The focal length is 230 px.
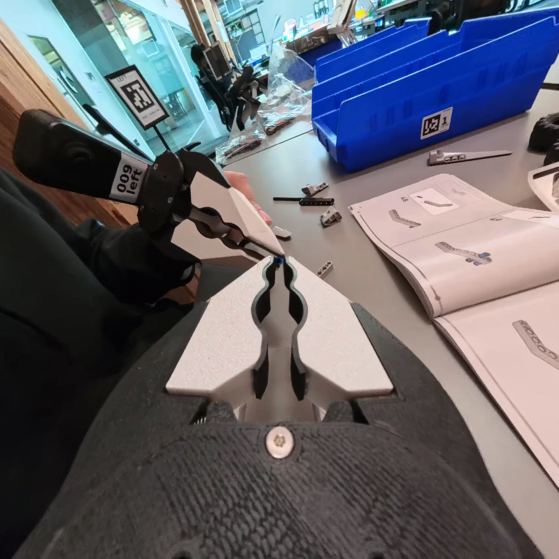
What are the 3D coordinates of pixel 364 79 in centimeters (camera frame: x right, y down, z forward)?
(16.5, -38.6, 45.2)

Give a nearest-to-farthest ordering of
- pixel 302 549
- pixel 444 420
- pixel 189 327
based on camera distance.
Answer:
pixel 302 549 < pixel 444 420 < pixel 189 327

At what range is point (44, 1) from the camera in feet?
10.427

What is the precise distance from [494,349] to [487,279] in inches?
1.94

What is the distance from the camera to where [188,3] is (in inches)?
139.03

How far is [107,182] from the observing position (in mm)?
187

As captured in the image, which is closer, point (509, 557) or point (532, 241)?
point (509, 557)

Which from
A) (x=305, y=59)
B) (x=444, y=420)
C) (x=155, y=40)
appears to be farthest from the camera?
(x=155, y=40)

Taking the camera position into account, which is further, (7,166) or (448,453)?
(7,166)

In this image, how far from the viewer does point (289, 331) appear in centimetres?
21.5

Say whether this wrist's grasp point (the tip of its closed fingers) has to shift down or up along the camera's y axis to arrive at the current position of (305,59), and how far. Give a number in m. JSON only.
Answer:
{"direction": "up", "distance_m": 1.110}

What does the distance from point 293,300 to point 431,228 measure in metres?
0.210

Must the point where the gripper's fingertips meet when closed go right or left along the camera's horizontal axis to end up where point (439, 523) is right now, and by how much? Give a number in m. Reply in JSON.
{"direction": "right", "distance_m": 0.027}

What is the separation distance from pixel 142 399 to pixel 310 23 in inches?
248.61

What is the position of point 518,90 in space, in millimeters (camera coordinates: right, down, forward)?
(323, -255, 317)

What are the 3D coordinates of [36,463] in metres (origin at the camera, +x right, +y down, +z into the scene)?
(-0.164, 0.124, 0.159)

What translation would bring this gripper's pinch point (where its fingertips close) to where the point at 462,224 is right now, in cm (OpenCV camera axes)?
(17.6, -3.9, 7.3)

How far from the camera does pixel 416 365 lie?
7.0cm

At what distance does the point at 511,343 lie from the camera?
0.148 metres

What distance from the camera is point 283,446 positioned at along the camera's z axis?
53 mm

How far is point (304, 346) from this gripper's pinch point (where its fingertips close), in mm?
85

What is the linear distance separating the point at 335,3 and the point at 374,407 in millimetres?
1574

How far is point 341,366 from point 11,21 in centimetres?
489.5

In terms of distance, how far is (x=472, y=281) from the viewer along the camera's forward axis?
169 mm

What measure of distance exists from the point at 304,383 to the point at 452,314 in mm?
157

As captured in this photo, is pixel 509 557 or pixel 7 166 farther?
pixel 7 166

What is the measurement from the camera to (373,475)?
4.5 centimetres
